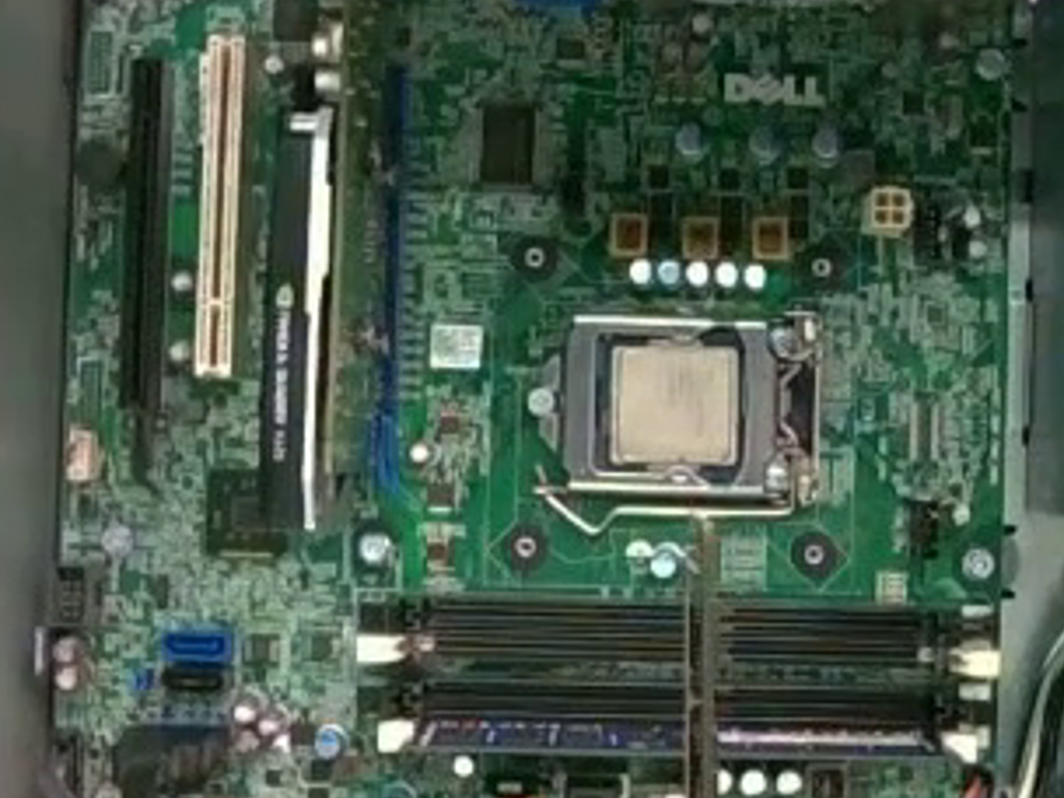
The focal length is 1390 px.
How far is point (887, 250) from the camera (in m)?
0.366
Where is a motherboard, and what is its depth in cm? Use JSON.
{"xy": [488, 278], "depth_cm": 36.2}
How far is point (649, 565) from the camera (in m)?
0.362
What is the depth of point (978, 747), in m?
0.352
